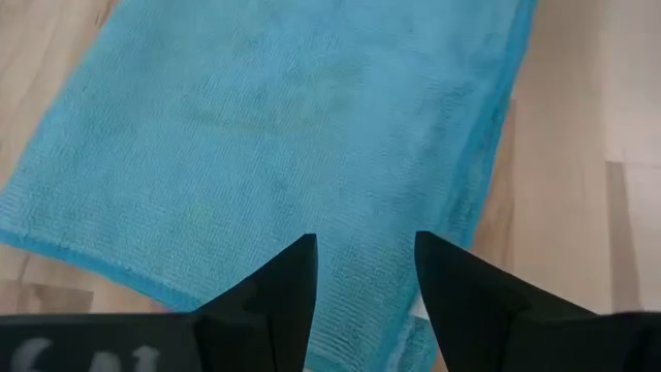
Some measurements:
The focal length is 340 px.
**Question:** Looking at this photo, is the point at <508, 253> farther from the camera than the point at <349, 35>? True or false?
**Answer:** false

**Question:** how far away is the point at <355, 27> from the camera in this shot
**Answer:** 17.1 cm

**Question:** Find which of the point at <85, 315> and the point at <560, 102> lies farther from the camera.
**Answer:** the point at <560, 102>

**Question:** Determine the distance from the point at <614, 247> to the point at <560, 102>.
**Answer:** 7.2 cm

**Question:** How far does the point at <614, 247> lie from the point of view of this shot?
**Answer:** 14.8 cm

**Question:** What's the camera depth reading for the point at <569, 104>?
**Answer:** 16.3 cm

